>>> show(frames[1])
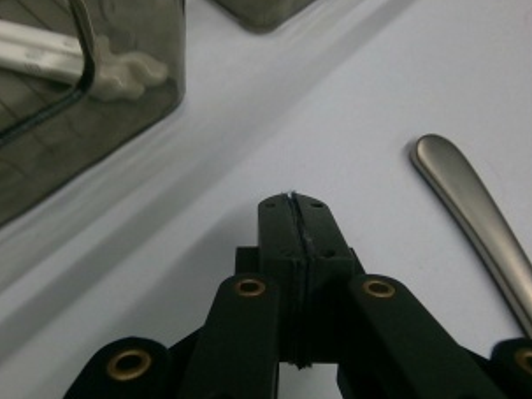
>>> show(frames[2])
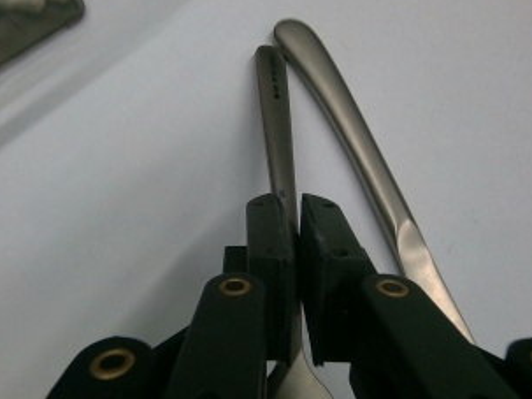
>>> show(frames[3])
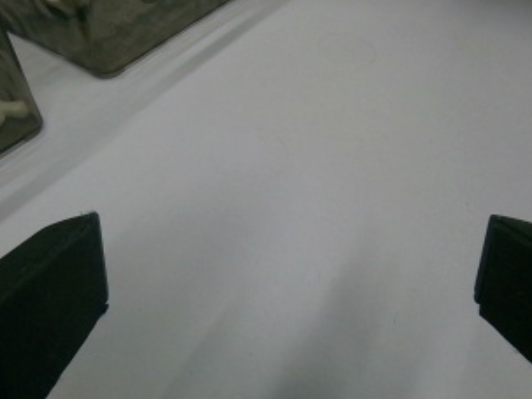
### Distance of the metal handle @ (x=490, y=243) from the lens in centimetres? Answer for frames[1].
It's about 13.3 centimetres away.

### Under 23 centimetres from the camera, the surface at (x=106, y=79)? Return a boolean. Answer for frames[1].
true

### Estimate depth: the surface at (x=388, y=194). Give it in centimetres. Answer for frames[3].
18.8 centimetres or so.

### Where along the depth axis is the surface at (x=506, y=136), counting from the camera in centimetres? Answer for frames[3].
The camera is 22.5 centimetres from the surface at (x=506, y=136).

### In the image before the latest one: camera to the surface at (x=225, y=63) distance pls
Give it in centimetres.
I'd say 16.7 centimetres.

